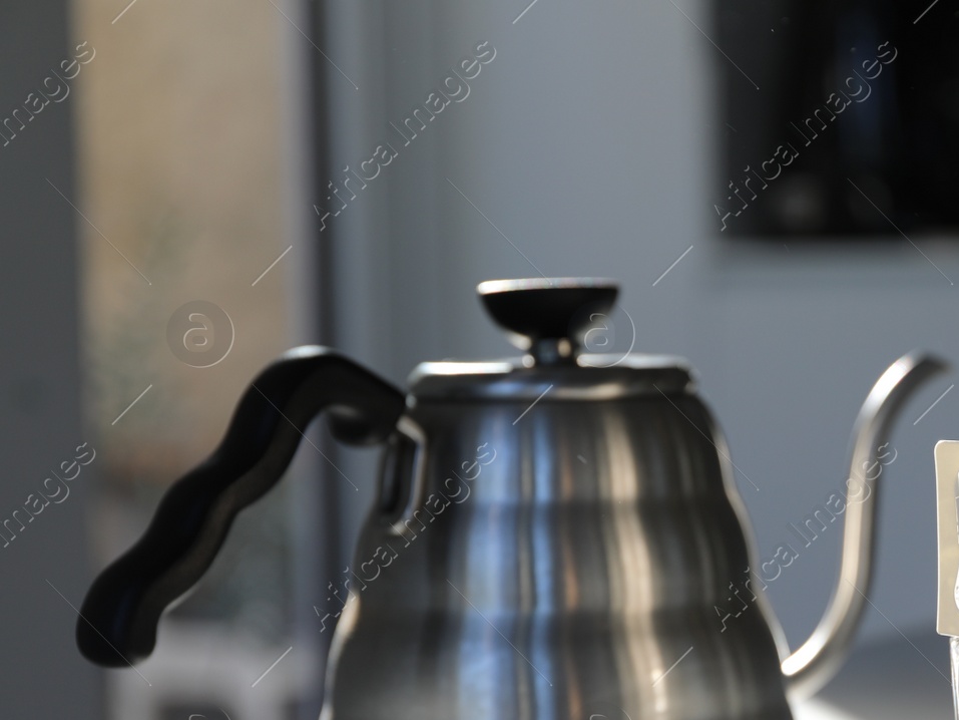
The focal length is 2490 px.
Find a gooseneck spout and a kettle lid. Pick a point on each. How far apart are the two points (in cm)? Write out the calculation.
Gooseneck spout: at (858, 526), depth ≈ 88.6 cm
Kettle lid: at (549, 348), depth ≈ 80.8 cm
Difference across the image ≈ 11.7 cm
Depth difference = 88.6 - 80.8 = 7.8 cm
Distance = sqrt(difference across the image^2 + depth difference^2) = sqrt(11.7^2 + 7.8^2) = 14.1 cm
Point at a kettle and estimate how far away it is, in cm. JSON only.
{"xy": [526, 588], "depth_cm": 77.8}
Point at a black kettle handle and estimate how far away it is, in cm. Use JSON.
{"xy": [229, 492], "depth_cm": 74.6}
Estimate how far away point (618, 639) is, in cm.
78.0
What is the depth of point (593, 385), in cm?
79.3
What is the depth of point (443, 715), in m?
0.772
